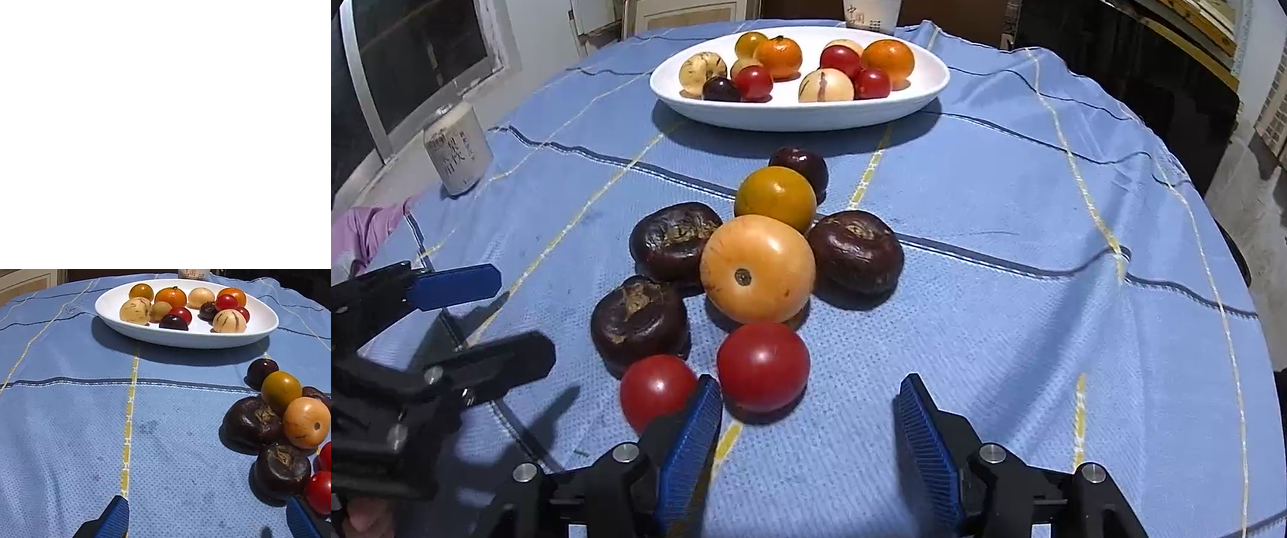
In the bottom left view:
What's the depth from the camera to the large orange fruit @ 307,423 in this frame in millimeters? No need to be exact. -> 144 millimetres
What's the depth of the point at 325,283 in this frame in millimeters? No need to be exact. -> 1086 millimetres
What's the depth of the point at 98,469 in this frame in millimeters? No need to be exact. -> 146 millimetres
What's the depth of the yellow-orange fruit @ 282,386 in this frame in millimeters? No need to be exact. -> 171 millimetres
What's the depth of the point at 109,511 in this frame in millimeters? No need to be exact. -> 98 millimetres
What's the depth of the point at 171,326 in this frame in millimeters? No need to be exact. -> 238 millimetres
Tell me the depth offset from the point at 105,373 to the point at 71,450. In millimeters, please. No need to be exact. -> -64 millimetres
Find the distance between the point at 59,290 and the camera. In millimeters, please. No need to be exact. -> 486 millimetres
